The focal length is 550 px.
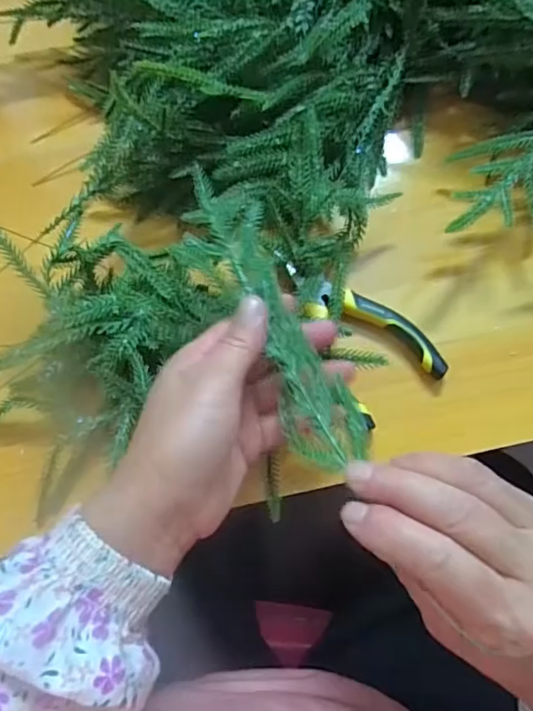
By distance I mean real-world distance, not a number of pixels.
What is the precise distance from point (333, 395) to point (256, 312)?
0.196 ft

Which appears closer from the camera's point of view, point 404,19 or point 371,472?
point 371,472

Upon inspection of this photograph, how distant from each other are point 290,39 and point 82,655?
39.1 centimetres

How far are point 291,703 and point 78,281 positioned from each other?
283 mm

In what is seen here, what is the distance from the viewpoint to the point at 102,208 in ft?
1.377

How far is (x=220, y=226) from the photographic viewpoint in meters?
0.319

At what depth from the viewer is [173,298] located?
1.145 feet

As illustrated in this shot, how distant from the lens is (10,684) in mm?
221

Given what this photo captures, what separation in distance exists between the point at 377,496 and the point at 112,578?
0.118 meters

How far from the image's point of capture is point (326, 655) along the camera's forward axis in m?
0.436

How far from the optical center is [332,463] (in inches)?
10.18

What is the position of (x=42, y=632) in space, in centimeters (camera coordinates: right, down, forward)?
(-8.9, 11.0, 21.6)

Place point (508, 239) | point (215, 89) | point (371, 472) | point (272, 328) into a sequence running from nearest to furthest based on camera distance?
1. point (371, 472)
2. point (272, 328)
3. point (215, 89)
4. point (508, 239)

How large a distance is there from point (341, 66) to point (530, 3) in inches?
4.98

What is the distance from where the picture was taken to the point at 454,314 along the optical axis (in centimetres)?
39.7

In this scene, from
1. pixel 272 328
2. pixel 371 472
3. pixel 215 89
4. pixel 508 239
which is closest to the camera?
pixel 371 472

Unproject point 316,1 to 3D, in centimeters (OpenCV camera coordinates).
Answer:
(3.5, -24.7, 38.1)

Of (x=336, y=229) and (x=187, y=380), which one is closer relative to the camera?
(x=187, y=380)

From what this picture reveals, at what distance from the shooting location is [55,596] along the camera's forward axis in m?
0.225

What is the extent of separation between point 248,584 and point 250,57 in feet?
1.358

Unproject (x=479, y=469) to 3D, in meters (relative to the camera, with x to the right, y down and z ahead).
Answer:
(0.091, 0.049, 0.234)

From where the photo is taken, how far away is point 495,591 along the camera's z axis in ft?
0.682

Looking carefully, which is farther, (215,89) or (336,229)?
(336,229)
